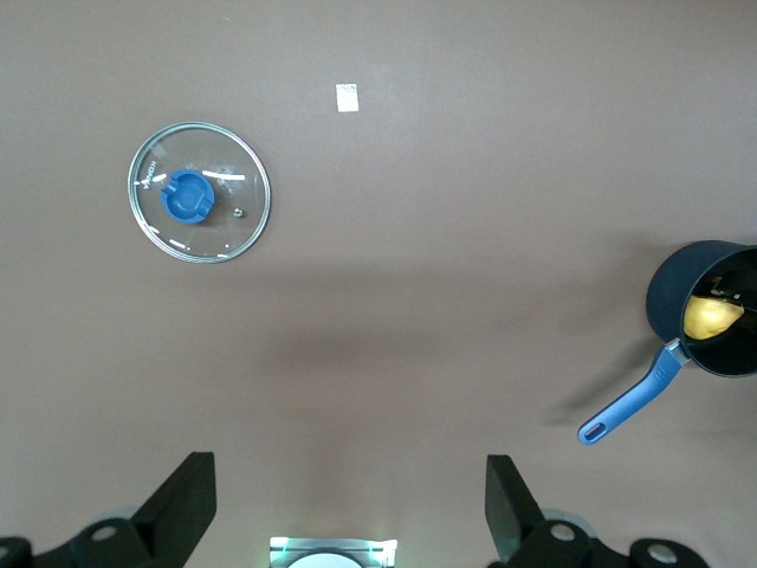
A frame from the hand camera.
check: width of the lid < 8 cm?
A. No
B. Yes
A
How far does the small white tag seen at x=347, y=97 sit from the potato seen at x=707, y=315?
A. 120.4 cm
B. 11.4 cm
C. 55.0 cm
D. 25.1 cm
C
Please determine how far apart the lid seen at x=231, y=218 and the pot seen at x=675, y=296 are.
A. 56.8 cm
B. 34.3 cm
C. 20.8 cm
A
